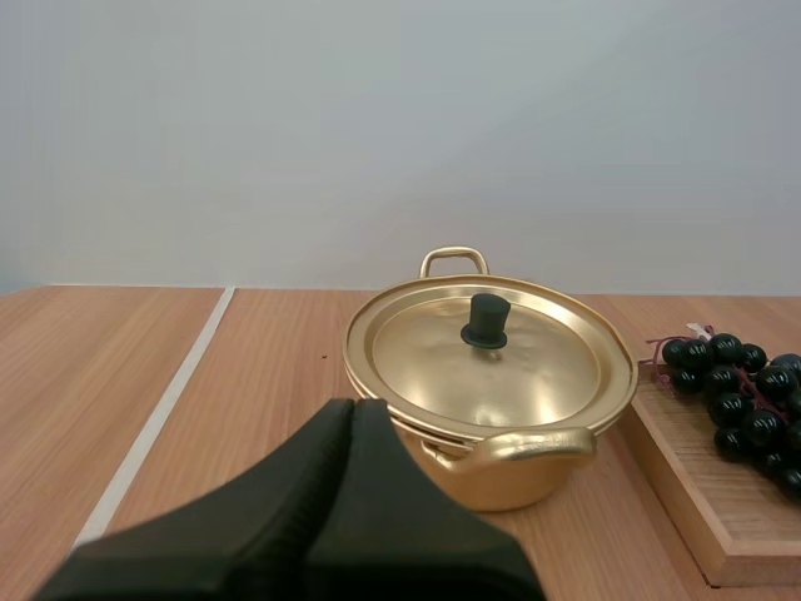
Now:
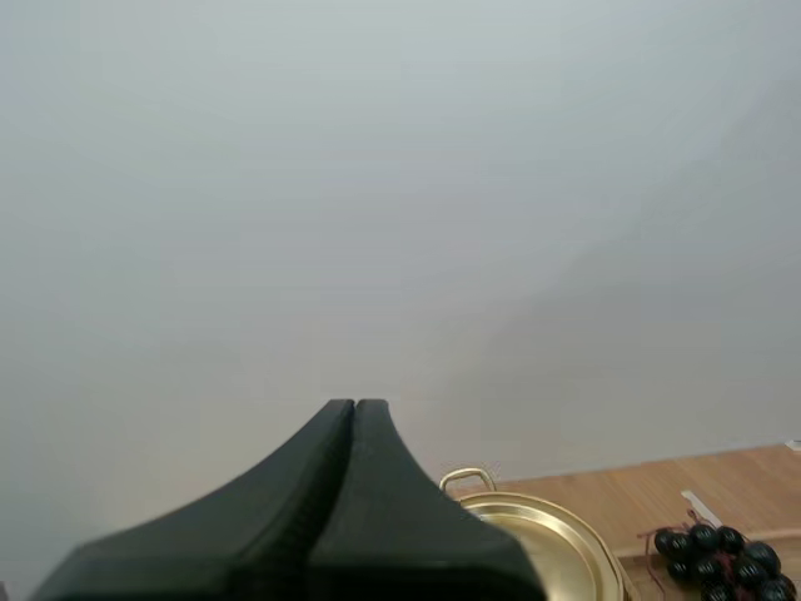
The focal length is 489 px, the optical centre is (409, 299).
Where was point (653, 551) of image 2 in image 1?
[660, 360]
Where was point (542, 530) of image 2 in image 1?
[544, 317]
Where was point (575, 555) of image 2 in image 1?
[580, 343]
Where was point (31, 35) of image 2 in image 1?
out of view
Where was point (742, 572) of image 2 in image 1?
[770, 380]
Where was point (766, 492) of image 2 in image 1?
[778, 334]
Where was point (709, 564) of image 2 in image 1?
[726, 372]
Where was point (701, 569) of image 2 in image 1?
[717, 376]
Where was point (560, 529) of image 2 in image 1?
[566, 319]
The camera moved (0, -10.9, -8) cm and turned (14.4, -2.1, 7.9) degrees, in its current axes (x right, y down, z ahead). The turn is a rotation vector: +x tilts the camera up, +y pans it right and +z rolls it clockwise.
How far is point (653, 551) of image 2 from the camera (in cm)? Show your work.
Same point in image 1: (660, 360)
Lens distortion: small
Without the rotation = (660, 360) rotated by (-14.4, 2.1, -7.9) degrees = (714, 453)
Parallax in y = 453 - 551 = -98 px
Pixels from centre = 453 - 299 = 154 px
Depth = (focal length * move down - pixels from centre * move ahead) / parallax = (489 * (-10.9) - 154 * (-8)) / (-98) = (-5330.1 - (-1232)) / (-98) = -4098.1 / (-98) = 41.8 cm
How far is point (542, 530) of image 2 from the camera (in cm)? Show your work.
Same point in image 1: (544, 317)
Lens distortion: small
Without the rotation = (544, 317) rotated by (-14.4, 2.1, -7.9) degrees = (579, 423)
Parallax in y = 423 - 530 = -107 px
Pixels from centre = 423 - 299 = 124 px
Depth = (focal length * move down - pixels from centre * move ahead) / parallax = (489 * (-10.9) - 124 * (-8)) / (-107) = (-5330.1 - (-992)) / (-107) = -4338.1 / (-107) = 40.5 cm
